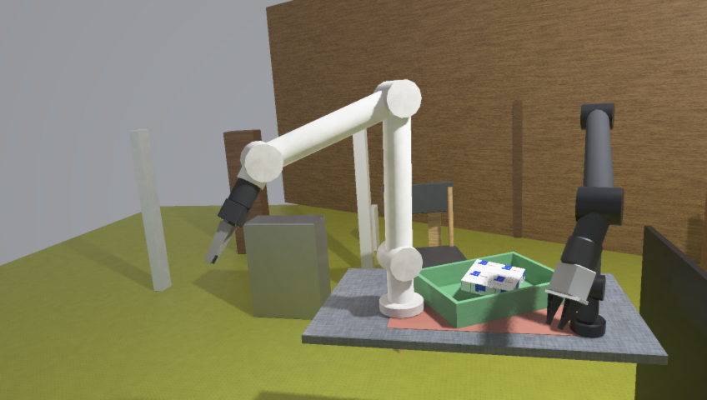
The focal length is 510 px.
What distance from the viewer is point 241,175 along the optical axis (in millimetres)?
1366

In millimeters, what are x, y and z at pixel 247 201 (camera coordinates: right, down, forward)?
(-286, 3, 1361)

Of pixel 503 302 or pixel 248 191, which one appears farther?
pixel 503 302

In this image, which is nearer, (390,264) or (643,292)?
(390,264)

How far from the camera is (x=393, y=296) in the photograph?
153.1 centimetres

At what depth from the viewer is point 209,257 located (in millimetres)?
1339

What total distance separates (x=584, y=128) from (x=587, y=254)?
1.794 ft

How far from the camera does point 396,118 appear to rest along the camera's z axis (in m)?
1.415

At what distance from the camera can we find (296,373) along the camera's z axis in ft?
8.587

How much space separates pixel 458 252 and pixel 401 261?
1519 millimetres

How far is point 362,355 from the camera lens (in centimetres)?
275.4

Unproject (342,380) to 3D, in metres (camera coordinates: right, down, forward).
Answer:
(-0.056, 0.901, 2.528)

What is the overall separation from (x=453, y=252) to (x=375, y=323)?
1.523 meters

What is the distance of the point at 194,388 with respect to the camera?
2.544 m

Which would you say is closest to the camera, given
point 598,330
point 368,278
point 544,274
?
point 598,330

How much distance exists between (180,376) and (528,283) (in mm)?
1900

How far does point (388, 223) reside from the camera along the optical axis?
149.0 centimetres

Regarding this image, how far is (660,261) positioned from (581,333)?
1.413 feet

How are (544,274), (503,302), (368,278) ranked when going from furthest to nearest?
(368,278) > (544,274) > (503,302)

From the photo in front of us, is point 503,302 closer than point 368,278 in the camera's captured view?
Yes

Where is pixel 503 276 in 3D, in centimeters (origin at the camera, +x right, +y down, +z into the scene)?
(46.4, 23.7, 157.1)

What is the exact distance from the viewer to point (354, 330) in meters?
1.459

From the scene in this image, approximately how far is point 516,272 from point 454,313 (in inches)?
11.64
